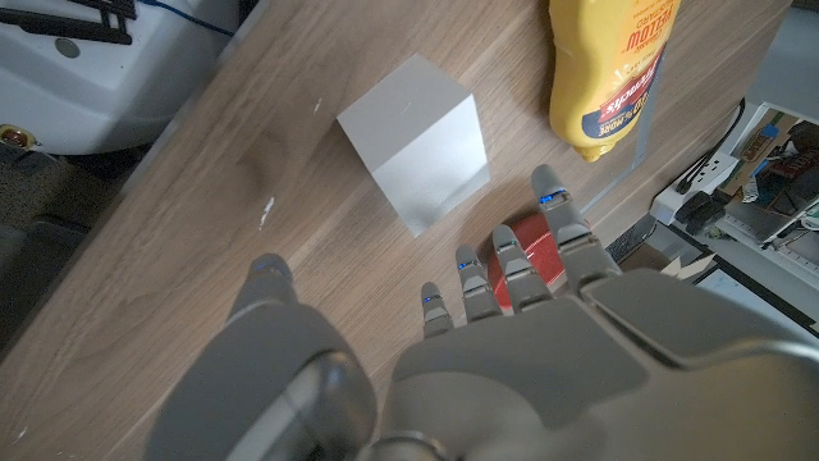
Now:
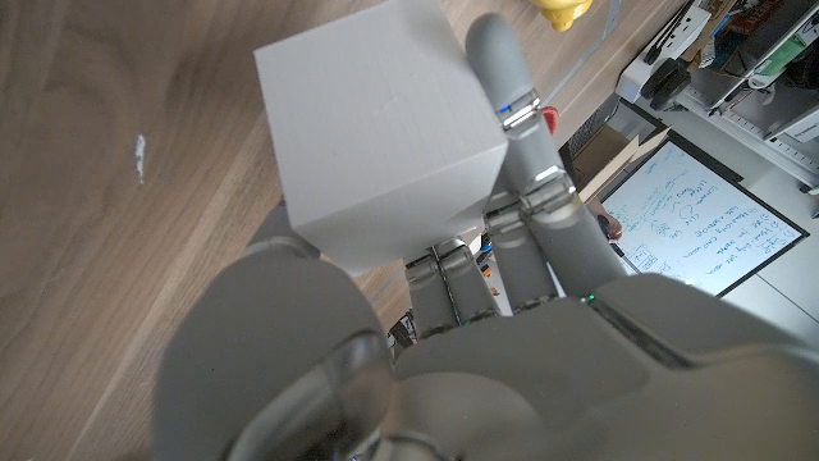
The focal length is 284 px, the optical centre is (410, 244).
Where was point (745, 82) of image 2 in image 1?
[798, 222]
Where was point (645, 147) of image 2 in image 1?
[690, 270]
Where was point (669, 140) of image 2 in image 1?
[719, 267]
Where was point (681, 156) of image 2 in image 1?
[734, 286]
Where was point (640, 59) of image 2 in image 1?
[672, 188]
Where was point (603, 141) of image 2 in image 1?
[642, 257]
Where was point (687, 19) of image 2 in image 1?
[715, 161]
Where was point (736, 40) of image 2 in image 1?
[780, 182]
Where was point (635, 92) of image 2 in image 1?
[669, 216]
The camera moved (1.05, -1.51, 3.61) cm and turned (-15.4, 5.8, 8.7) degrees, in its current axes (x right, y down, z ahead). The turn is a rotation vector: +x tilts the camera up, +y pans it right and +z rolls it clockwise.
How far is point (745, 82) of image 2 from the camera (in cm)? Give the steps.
Match in image 1: (798, 222)
Lens distortion: small, but non-square pixels can throw off triangulation
Depth ≈ 148.9 cm
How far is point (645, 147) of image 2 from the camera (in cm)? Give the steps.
Match in image 1: (690, 270)
Lens distortion: small
Corrected for the turn = (690, 270) rotated by (15.4, -5.8, -8.7) degrees = (641, 156)
Disparity in y = 156 - 147 = 9 px, too small to triangulate
Depth ≈ 108.1 cm
